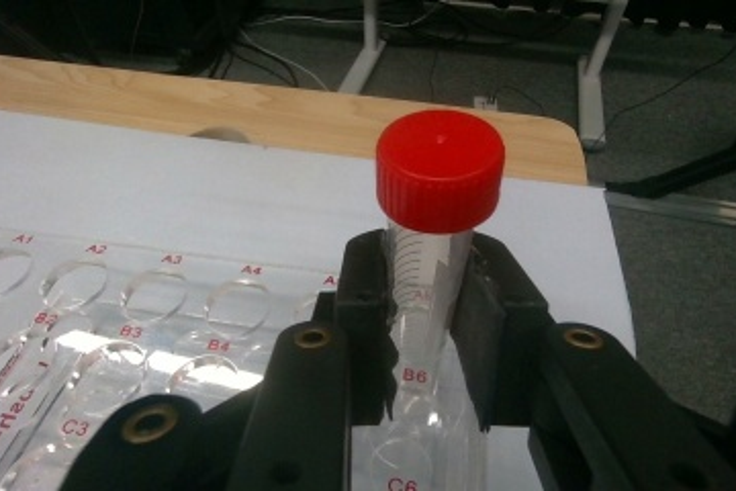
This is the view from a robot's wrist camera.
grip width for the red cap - 1.8 cm
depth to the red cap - 6.4 cm
